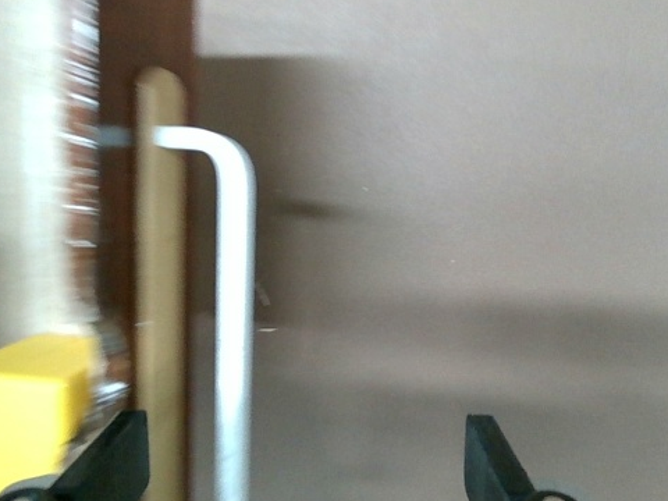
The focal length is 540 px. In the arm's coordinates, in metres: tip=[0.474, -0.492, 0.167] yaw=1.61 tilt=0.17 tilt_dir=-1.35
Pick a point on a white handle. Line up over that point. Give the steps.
White handle: pixel (234, 329)
Where the gripper would land: (374, 287)
Error right in the image ≈ -0.034 m
Error up in the image ≈ 0.020 m (measured parallel to the ground, though from here the point appears below the landing spot)
Image right, in the arm's axes = (cos(yaw), sin(yaw)) = (cos(1.61), sin(1.61)) = (-0.039, 0.999)
Image up, in the arm's axes = (-sin(yaw), cos(yaw)) = (-0.999, -0.039)
Move = error right × image right + error up × image up = -0.034 × (-0.039, 0.999) + 0.020 × (-0.999, -0.039) = (-0.019, -0.035) m
Target = tip + move = (0.474, -0.492) + (-0.019, -0.035) = (0.455, -0.527) m
Length of the move = √((-0.019)² + (-0.035)²) = 0.040 m
Lined up already (within 0.02 m)? 0.040 ≥ 0.02, so no
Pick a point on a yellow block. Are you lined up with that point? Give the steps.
Yellow block: pixel (6, 419)
Where the gripper would land: (374, 287)
Error right in the image ≈ -0.114 m
Error up in the image ≈ -0.011 m
Image right, in the arm's axes = (cos(yaw), sin(yaw)) = (cos(1.61), sin(1.61)) = (-0.039, 0.999)
Image up, in the arm's axes = (-sin(yaw), cos(yaw)) = (-0.999, -0.039)
Move = error right × image right + error up × image up = -0.114 × (-0.039, 0.999) + (-0.011) × (-0.999, -0.039) = (0.015, -0.113) m
Target = tip + move = (0.474, -0.492) + (0.015, -0.113) = (0.489, -0.605) m
Length of the move = √(0.015² + (-0.113)²) = 0.114 m
Lined up (within 0.02 m)? 0.114 ≥ 0.02, so no
